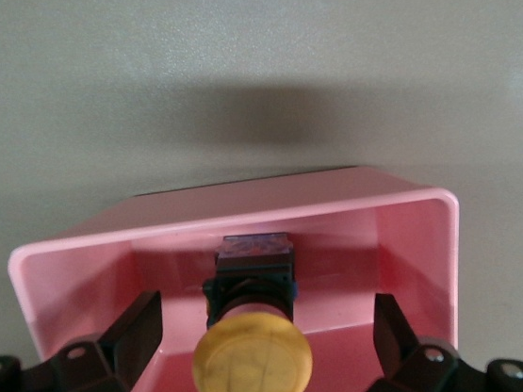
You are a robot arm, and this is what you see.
**which way do i move the gripper sideways to line up with the pink bin seen at (227, 215)?
a) left b) right**
a) left

**Is the gap between the gripper fingertips and the yellow button seen at (253, 355) at most 2 cm, measured in a straight line?
a) No b) Yes**
a) No

**Up or down in the image: which way must the yellow button seen at (253, 355) move to reach the pink bin seen at (227, 215)?
a) down b) up**
b) up

